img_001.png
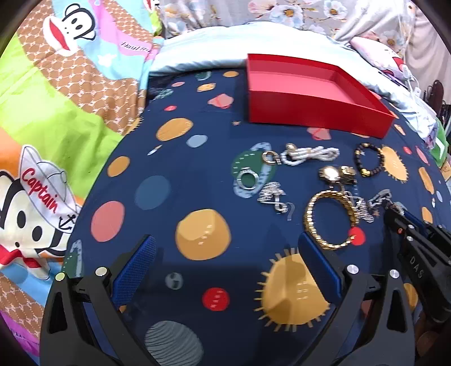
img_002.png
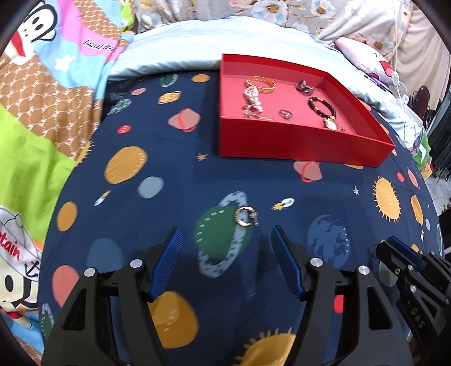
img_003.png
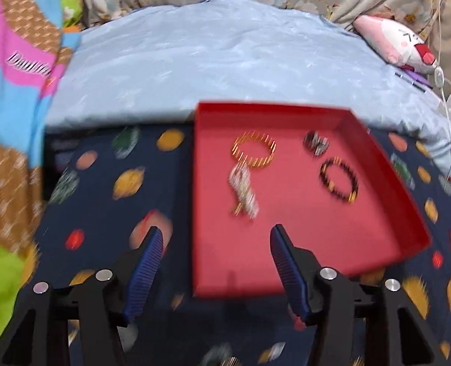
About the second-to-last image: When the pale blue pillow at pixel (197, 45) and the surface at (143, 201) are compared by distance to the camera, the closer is the surface at (143, 201).
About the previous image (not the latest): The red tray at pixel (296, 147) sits 164 mm from the camera.
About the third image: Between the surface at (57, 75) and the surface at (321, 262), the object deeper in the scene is the surface at (57, 75).
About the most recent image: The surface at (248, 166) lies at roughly 287 mm from the camera.
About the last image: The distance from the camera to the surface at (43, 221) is 215 mm.
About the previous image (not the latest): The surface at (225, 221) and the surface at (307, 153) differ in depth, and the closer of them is the surface at (225, 221).
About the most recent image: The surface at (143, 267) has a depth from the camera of 87 mm.
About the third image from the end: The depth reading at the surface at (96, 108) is 249 mm.
